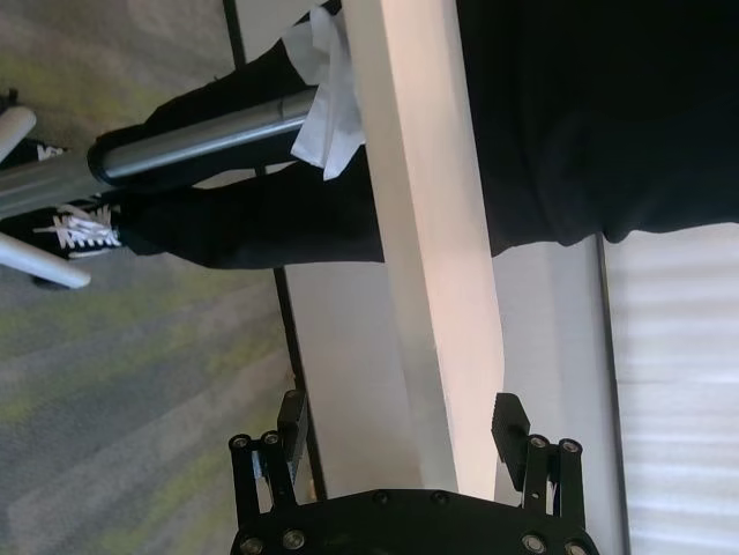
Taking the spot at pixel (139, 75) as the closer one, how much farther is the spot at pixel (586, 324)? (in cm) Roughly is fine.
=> approximately 16 centimetres
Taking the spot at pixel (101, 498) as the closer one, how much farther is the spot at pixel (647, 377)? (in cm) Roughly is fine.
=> approximately 31 centimetres
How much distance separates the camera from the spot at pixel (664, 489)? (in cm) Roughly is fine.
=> approximately 121 centimetres
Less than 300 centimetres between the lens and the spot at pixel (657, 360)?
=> yes
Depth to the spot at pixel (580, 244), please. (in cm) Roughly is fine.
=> approximately 120 centimetres
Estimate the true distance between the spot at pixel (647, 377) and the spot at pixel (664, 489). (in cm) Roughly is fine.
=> approximately 32 centimetres
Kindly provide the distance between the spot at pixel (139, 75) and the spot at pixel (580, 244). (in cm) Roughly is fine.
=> approximately 118 centimetres
